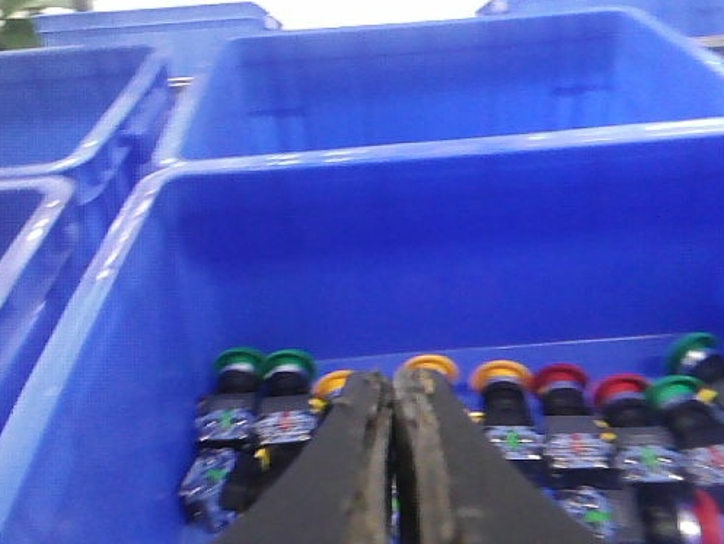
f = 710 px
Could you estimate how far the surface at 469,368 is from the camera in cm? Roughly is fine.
~50 centimetres

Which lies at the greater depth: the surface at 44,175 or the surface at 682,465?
the surface at 44,175

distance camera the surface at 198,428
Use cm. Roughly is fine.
~44 centimetres

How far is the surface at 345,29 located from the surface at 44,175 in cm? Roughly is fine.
~36 centimetres

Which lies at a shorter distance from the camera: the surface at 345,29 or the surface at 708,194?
the surface at 708,194

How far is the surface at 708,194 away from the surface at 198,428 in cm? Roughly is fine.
~36 centimetres

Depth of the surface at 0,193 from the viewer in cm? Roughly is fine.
~44 centimetres

